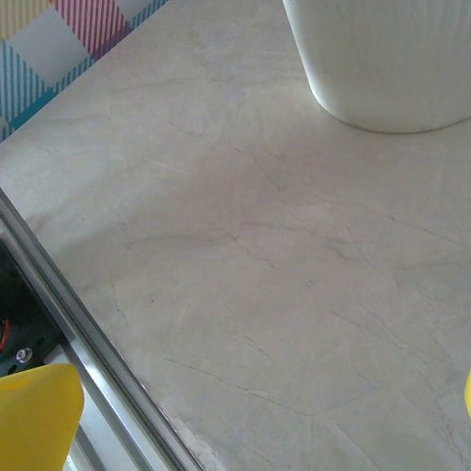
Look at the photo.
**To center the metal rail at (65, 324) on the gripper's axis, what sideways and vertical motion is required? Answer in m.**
0.204 left and 0.176 down

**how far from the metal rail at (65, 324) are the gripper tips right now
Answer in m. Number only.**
0.359

